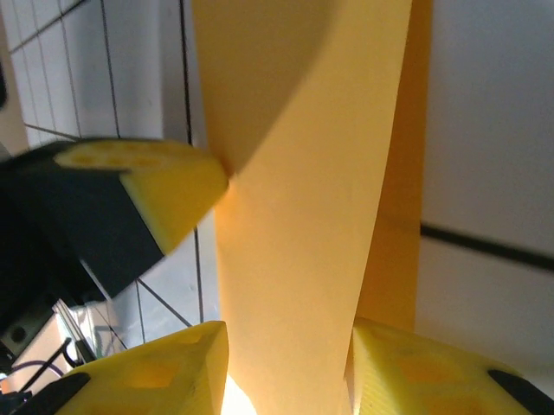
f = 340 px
how far to the tile at [56, 65] from the fingertips
Use cm. Digits only.
35.5
